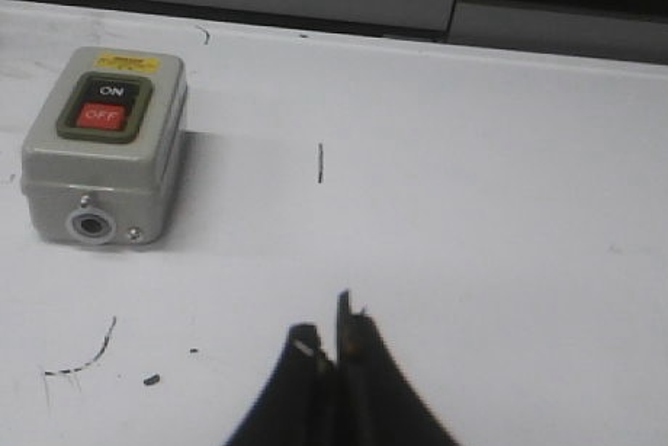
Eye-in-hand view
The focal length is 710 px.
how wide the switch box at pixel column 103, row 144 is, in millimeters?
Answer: Maybe 68 mm.
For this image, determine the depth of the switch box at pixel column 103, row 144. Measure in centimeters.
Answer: 30.1 cm or so.
